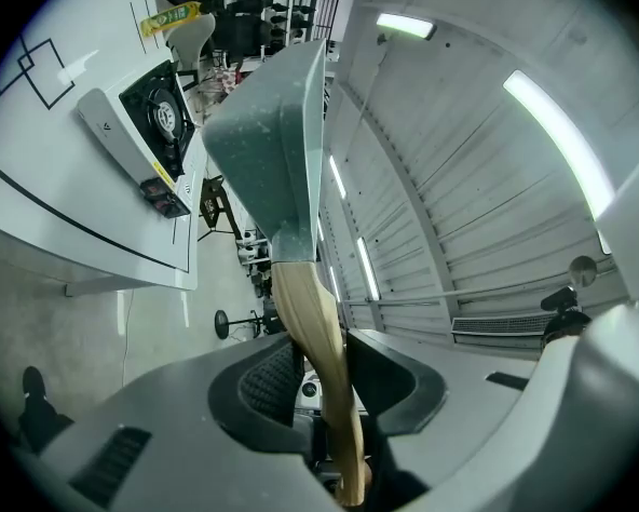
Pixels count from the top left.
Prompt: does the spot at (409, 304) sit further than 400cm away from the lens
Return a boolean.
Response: false

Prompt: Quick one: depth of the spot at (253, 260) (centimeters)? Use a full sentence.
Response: Looking through the camera, the spot at (253, 260) is about 378.4cm away.

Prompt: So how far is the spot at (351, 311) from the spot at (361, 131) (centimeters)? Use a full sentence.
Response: The straight-line distance between the spot at (351, 311) and the spot at (361, 131) is 479.8cm.

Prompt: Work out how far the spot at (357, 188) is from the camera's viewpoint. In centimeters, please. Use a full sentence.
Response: Relative to the camera, the spot at (357, 188) sits at a depth of 351.1cm.

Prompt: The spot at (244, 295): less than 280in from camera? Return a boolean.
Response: true

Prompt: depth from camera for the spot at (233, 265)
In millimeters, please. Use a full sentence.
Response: The camera sees the spot at (233, 265) at a depth of 3196mm.

